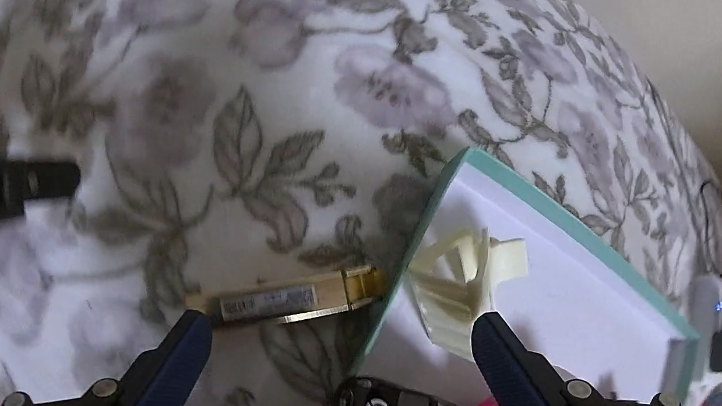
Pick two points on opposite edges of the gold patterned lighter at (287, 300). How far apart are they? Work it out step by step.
Real span ≈ 1.6 cm
Opposite edges: (284, 281), (291, 322)
Apparent span = √((291 − 284)² + (322 − 281)²) = 42 px
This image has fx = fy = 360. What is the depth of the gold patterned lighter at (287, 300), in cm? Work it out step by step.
Distance = focal length × real span ÷ apparent span = 360 × 1.6 ÷ 42 = 13.7 cm
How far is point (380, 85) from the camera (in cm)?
19.5
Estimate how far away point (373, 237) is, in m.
0.171
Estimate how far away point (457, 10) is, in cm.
22.7
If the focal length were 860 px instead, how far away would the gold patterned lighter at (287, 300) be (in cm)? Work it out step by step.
Distance = focal length × real span ÷ apparent span = 860 × 1.6 ÷ 42 = 32.8 cm
